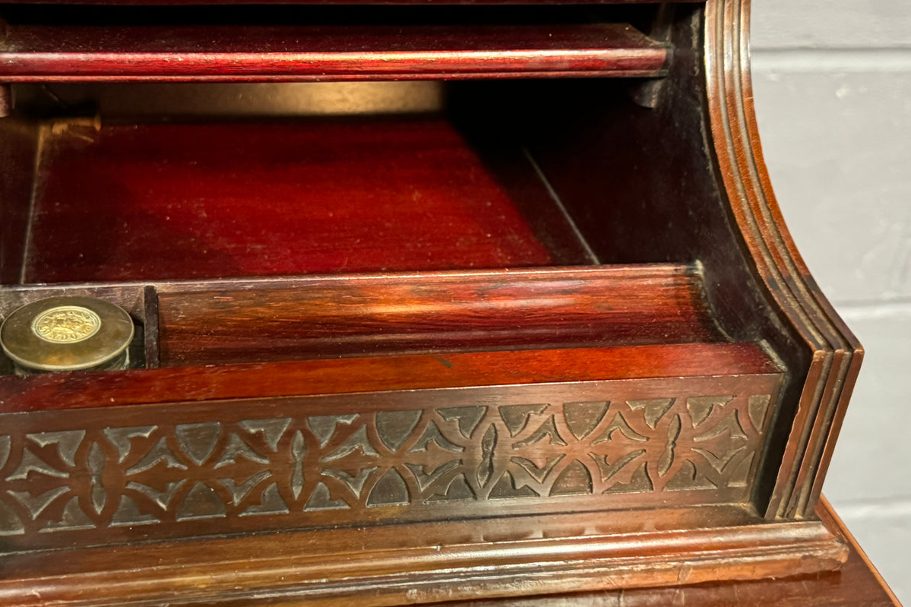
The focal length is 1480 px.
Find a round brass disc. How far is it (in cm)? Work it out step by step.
Pixel: (66, 333)
Edge pixels: (0, 339), (133, 328)
Apparent size = √((133 - 0)² + (339 - 328)²) = 133 px
True size ≈ 4.9 cm
Depth = focal length × true size / apparent size = 1480 × 4.9 / 133 = 54.5 cm
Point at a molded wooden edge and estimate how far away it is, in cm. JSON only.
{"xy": [353, 592], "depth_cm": 53.9}
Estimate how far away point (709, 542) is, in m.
0.559
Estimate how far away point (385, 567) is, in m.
0.541
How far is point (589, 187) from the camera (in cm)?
68.4
